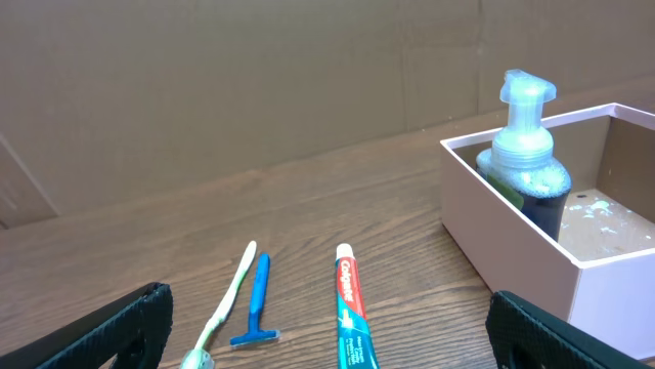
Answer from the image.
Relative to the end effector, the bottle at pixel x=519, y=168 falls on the right.
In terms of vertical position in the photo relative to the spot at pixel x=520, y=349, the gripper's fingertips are further up.
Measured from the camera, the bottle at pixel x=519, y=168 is 25.4 cm away.
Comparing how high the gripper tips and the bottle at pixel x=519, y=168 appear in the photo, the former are lower.
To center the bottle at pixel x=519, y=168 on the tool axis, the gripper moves 14.7 cm to the right and 2.8 cm down.
